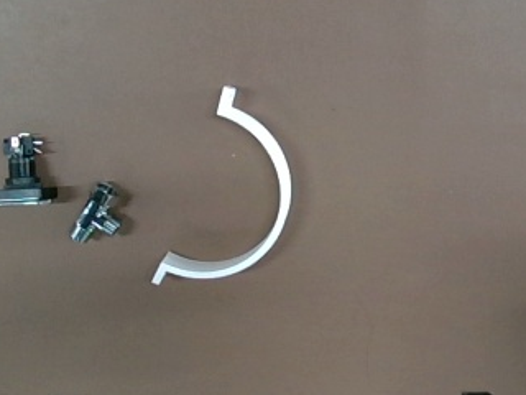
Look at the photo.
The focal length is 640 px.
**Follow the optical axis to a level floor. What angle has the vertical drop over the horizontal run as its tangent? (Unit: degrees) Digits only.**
75

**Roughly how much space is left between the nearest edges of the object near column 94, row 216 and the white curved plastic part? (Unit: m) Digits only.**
0.048

